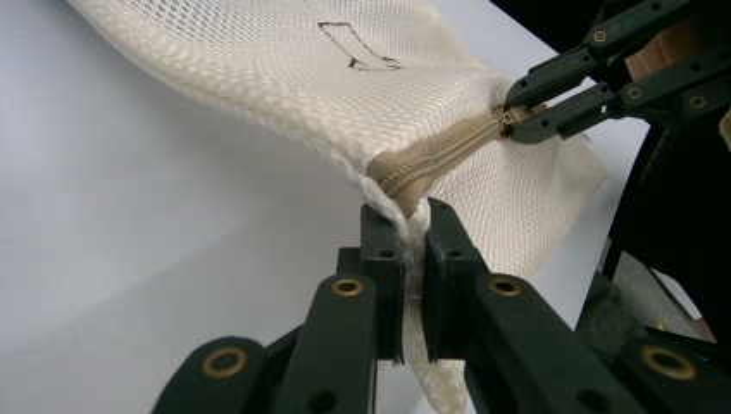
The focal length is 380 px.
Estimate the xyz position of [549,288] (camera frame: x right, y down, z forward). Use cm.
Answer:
(10.6, 4.7, 21.5)

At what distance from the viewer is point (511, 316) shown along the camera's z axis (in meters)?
0.061

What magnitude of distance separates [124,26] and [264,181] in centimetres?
7.3

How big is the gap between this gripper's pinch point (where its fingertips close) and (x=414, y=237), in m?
0.020

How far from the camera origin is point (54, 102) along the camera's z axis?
0.147m

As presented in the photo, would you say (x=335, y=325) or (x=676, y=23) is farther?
(x=676, y=23)

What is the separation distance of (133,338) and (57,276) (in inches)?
1.19

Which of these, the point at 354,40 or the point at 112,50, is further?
the point at 354,40

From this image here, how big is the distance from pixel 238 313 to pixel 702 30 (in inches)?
8.69

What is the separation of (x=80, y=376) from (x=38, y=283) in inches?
1.23

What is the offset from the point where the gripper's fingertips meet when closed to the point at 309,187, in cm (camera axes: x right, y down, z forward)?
(-3.5, -1.7, 5.9)

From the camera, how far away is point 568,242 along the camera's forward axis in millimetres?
251

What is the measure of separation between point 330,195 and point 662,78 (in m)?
0.148

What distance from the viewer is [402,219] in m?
0.094

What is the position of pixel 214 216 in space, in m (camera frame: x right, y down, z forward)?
(-0.059, 0.004, 0.145)

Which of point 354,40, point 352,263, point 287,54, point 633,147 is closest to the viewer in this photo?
point 352,263

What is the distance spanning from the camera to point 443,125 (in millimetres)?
139

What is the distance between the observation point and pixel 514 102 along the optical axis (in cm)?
17.2

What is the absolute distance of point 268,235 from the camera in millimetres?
149

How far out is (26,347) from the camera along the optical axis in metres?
0.100

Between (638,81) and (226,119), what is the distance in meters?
0.182

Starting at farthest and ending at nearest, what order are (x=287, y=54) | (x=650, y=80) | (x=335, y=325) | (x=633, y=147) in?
(x=633, y=147)
(x=287, y=54)
(x=650, y=80)
(x=335, y=325)

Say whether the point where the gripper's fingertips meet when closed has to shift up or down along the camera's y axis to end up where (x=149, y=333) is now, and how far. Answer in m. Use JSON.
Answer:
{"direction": "down", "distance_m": 0.031}

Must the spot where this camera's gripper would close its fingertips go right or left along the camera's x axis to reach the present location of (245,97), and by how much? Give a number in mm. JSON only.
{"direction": "left", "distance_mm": 42}

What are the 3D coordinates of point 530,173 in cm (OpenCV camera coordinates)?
(8.7, -1.8, 19.7)

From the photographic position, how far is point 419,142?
0.371 ft

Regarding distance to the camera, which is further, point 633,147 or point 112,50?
point 633,147
